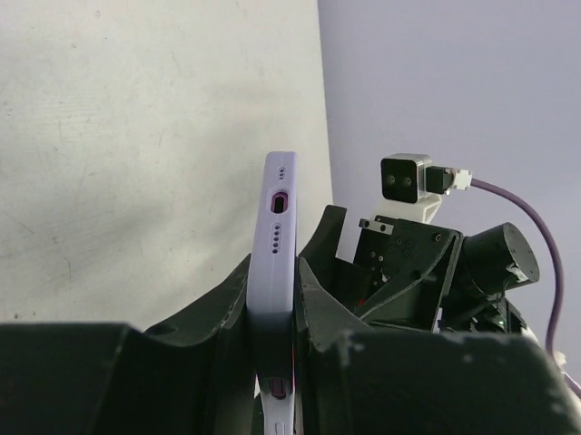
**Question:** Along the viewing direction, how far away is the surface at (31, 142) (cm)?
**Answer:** 24.6 cm

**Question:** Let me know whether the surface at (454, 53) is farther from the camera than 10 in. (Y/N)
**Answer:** Y

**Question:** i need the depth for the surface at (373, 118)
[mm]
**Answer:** 730 mm

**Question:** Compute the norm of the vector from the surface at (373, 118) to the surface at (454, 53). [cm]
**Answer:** 18.1 cm

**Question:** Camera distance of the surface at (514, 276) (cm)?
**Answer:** 28.9 cm

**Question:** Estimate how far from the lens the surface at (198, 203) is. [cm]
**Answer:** 39.9 cm

